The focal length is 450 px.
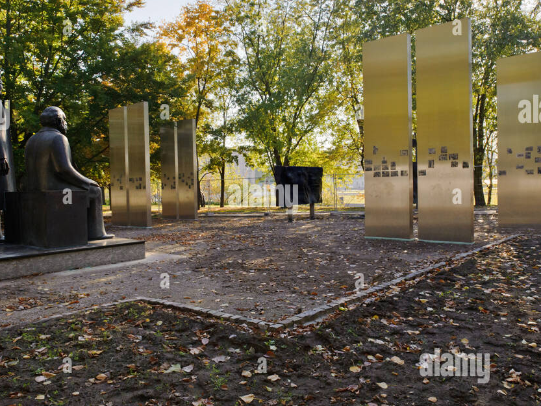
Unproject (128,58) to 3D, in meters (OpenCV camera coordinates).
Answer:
(-7.11, -7.19, 22.73)

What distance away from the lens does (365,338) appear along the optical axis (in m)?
4.98

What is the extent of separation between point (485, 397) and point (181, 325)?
132 inches

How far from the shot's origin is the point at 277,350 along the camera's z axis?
4556mm

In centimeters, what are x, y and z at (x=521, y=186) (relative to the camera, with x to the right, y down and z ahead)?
(850, -55, 1538)

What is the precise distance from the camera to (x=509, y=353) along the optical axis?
14.9ft

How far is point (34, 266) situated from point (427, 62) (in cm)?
1086

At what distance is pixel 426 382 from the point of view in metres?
3.96

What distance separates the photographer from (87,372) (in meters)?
4.10

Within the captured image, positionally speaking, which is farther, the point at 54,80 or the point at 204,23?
the point at 204,23

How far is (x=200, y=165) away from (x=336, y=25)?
43.8 ft

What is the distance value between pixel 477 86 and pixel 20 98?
21.8 meters

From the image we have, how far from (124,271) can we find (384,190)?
306 inches

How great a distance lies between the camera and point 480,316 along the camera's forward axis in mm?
5774

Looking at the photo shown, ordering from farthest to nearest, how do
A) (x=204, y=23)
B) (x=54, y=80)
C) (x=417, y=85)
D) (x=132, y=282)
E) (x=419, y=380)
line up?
1. (x=204, y=23)
2. (x=54, y=80)
3. (x=417, y=85)
4. (x=132, y=282)
5. (x=419, y=380)

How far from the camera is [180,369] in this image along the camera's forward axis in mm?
4180

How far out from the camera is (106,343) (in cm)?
480

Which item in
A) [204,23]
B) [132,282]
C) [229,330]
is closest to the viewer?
[229,330]

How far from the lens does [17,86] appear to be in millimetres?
20591

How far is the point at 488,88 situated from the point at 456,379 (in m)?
22.6

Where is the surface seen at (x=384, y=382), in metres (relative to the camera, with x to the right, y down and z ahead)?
(1.02, 1.62, 3.96)

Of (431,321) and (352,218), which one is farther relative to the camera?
(352,218)

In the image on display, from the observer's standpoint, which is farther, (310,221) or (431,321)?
(310,221)
